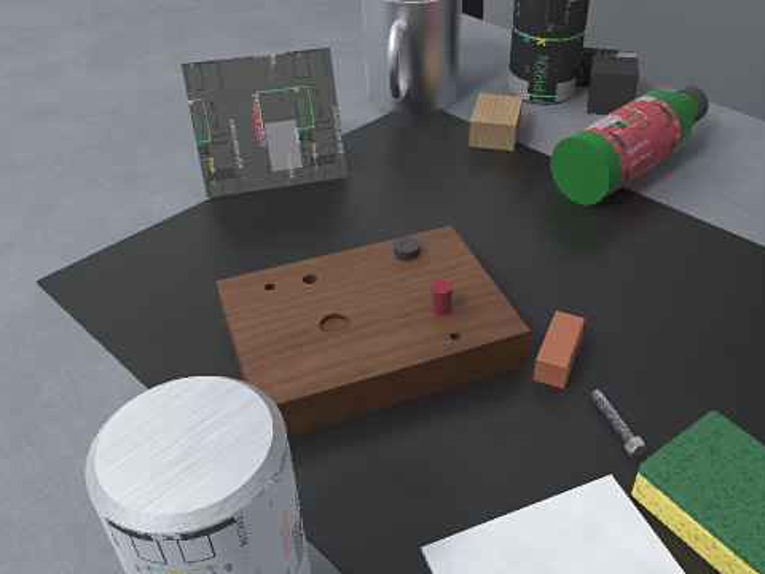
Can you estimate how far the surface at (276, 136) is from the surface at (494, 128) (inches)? 7.1
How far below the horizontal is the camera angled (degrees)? 40
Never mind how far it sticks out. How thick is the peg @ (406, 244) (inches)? 0.7
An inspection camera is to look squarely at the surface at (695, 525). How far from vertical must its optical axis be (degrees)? 88
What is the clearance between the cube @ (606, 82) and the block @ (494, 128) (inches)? 2.6
